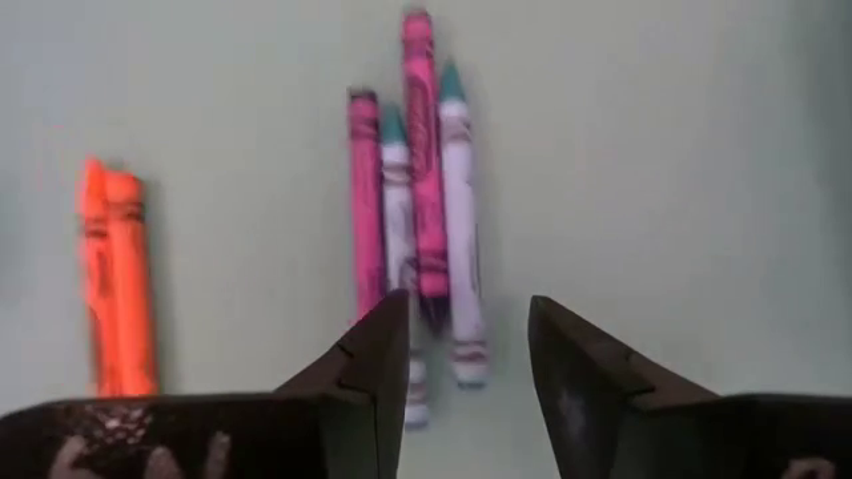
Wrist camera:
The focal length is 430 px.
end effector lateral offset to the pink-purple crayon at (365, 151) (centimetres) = 2.9 left
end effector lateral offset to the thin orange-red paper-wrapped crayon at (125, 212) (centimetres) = 10.2 left
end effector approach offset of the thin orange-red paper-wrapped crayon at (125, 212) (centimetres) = 2.5
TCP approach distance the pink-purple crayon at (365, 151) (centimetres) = 2.6
